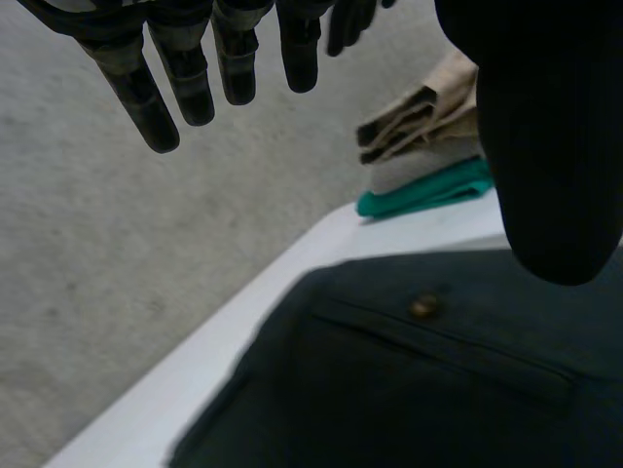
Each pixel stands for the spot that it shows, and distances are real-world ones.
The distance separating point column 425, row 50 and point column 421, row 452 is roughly 146 cm.
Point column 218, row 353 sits 47 cm from the camera.
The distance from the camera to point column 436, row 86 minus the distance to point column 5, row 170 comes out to -10 cm.
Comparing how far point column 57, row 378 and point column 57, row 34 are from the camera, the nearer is point column 57, row 378.
